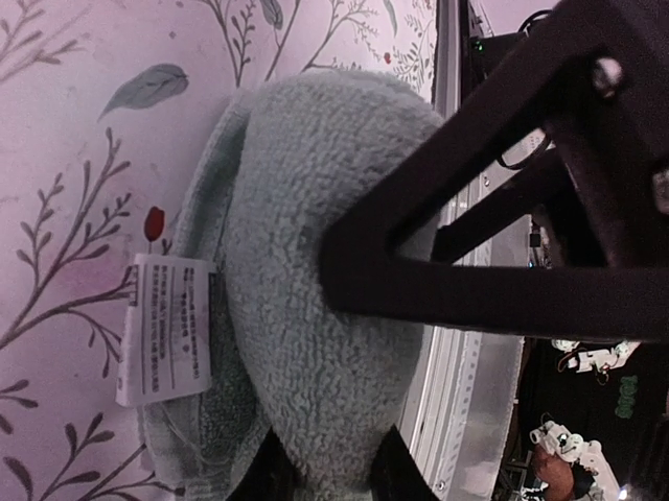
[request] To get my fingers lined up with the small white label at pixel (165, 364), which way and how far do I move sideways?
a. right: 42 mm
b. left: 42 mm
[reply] b. left: 42 mm
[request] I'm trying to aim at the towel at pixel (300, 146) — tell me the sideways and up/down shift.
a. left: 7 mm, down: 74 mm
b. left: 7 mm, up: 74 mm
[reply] b. left: 7 mm, up: 74 mm
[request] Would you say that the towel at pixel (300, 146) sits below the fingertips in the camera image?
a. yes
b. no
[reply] b. no
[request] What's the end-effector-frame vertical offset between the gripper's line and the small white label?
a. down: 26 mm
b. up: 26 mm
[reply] b. up: 26 mm
